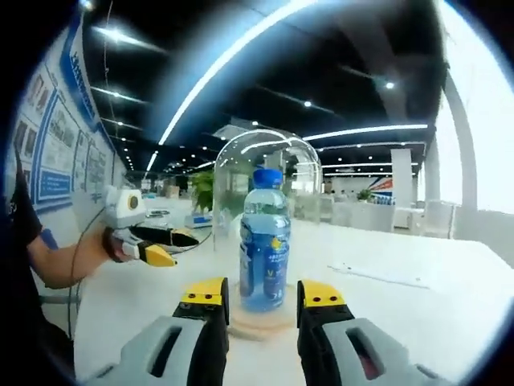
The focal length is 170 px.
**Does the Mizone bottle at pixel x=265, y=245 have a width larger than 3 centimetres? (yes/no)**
yes

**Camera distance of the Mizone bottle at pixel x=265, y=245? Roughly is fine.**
21 centimetres

